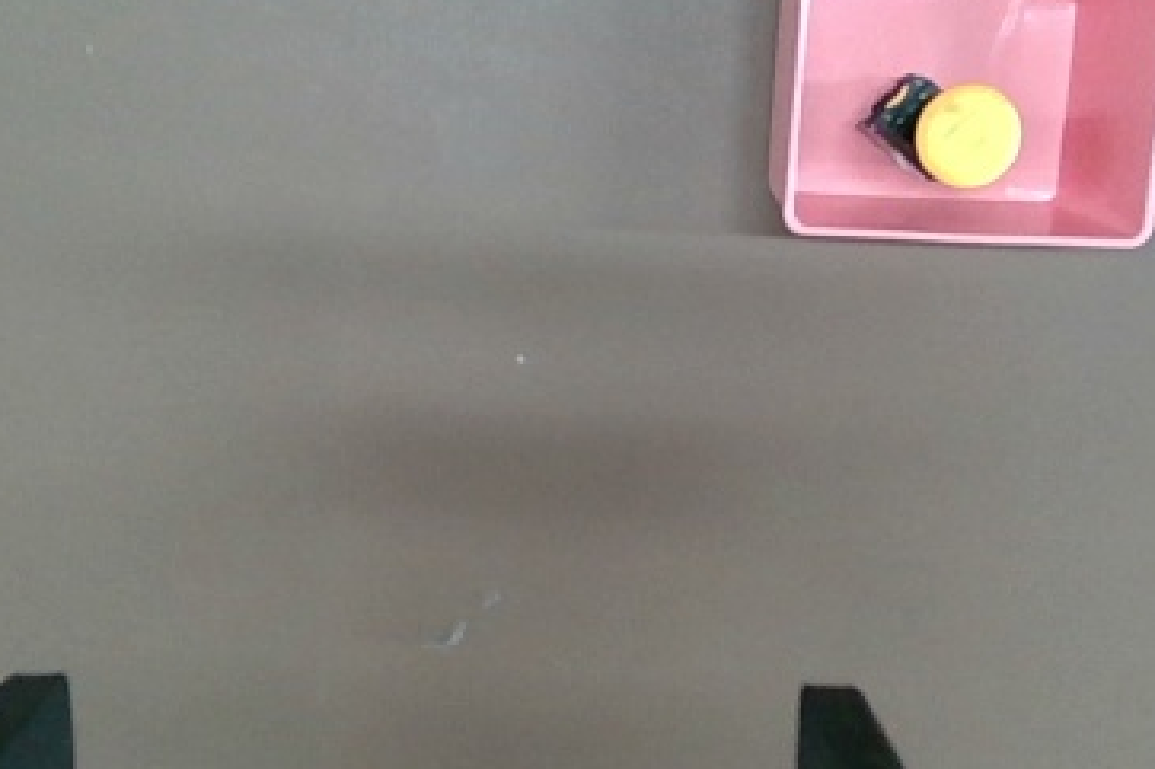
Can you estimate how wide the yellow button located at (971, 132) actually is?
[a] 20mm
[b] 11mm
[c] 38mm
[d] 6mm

c

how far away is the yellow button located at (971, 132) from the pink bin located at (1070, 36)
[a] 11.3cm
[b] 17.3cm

a

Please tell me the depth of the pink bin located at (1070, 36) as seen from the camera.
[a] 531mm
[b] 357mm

a

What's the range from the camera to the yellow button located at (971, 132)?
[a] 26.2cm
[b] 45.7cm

b

